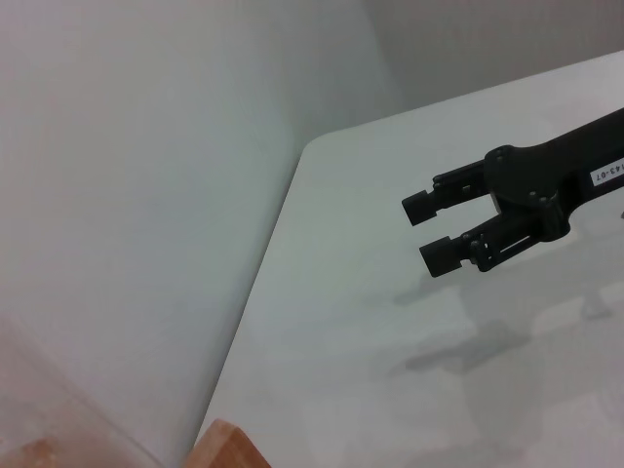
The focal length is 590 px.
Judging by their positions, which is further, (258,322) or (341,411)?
(258,322)

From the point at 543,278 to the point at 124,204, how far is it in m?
0.310

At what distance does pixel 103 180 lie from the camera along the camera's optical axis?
41.5cm

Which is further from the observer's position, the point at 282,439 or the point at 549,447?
the point at 282,439

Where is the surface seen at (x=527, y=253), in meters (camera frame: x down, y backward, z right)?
(0.013, -0.462, 0.172)

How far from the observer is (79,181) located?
39.5cm

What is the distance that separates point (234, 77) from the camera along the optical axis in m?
0.595

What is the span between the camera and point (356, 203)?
1.970ft

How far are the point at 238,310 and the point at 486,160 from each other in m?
0.270

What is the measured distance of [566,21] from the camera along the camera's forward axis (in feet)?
2.734

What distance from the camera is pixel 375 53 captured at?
0.904 m

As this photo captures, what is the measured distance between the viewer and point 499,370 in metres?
0.394

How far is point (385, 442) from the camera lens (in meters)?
0.385

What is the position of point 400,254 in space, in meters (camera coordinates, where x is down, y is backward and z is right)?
(0.016, -0.516, 0.083)

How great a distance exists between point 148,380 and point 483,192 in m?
0.270

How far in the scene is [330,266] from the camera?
54.0 cm

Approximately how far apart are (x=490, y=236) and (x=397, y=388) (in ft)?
0.440

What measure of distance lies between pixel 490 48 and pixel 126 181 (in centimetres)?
63.9

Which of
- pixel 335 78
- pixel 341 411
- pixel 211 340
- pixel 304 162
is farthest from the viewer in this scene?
pixel 335 78

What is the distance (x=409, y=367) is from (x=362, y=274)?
0.113 meters

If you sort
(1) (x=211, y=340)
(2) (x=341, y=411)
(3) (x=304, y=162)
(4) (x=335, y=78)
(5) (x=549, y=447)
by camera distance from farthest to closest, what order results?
(4) (x=335, y=78) → (3) (x=304, y=162) → (1) (x=211, y=340) → (2) (x=341, y=411) → (5) (x=549, y=447)

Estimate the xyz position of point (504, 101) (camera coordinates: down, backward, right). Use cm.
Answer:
(-14.5, -64.2, 21.4)

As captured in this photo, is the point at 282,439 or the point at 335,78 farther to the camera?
the point at 335,78
